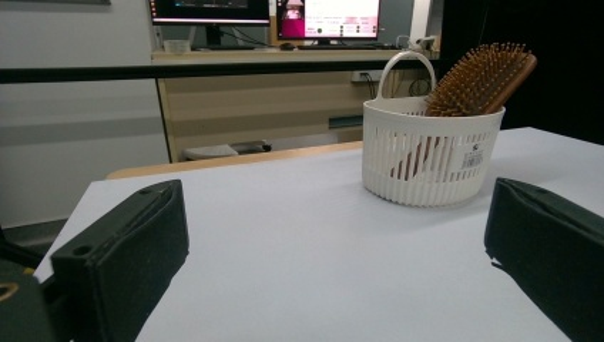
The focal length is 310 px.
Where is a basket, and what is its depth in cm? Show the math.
Location: (426, 153)
Edges: (363, 113), (490, 156)
Apparent size = sqrt((490 - 363)**2 + (156 - 113)**2) = 134 px
Real size ~ 14.3 cm
Distance = focal length * real size / apparent size = 310 * 14.3 / 134 = 33.1 cm
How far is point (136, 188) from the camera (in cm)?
38.2
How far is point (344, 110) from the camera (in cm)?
165.8
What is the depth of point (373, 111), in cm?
33.2
